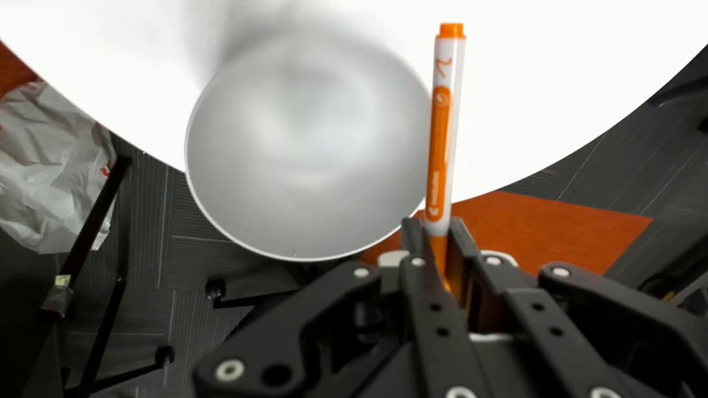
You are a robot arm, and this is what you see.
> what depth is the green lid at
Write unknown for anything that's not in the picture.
unknown
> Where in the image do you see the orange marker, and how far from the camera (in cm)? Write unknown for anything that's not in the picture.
(441, 132), 14.5 cm
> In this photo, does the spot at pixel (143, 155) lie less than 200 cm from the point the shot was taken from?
yes
